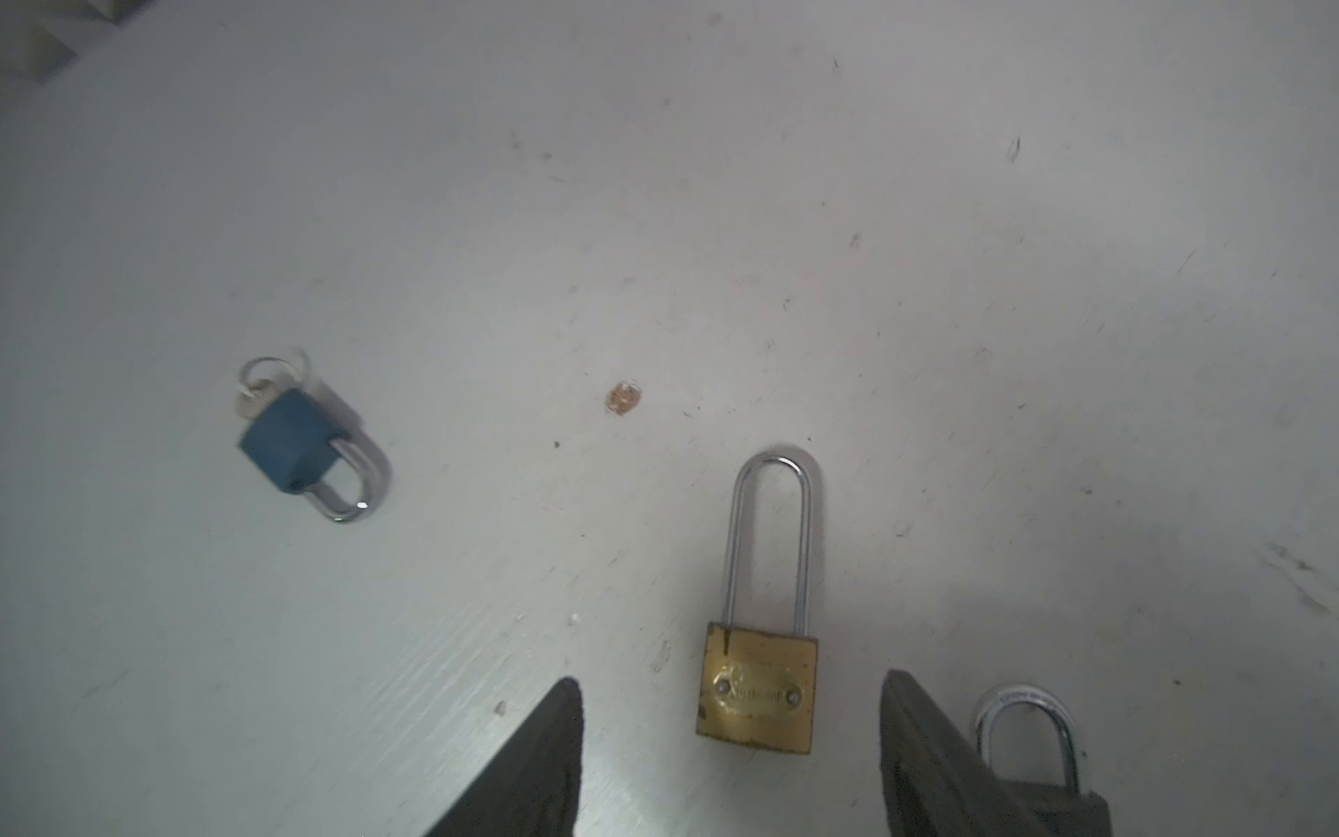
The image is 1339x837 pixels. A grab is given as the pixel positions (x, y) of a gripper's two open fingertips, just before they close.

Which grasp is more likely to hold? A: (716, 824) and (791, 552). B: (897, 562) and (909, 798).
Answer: A

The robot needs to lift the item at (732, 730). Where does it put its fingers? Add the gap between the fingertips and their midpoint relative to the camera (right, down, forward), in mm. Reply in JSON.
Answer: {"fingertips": [[665, 668], [858, 697]], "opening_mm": 52, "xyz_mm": [11, 61, 127]}

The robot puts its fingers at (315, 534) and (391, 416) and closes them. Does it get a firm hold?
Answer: No

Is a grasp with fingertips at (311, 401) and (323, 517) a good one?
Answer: No

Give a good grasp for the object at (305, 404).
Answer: [[263, 513], [371, 402]]

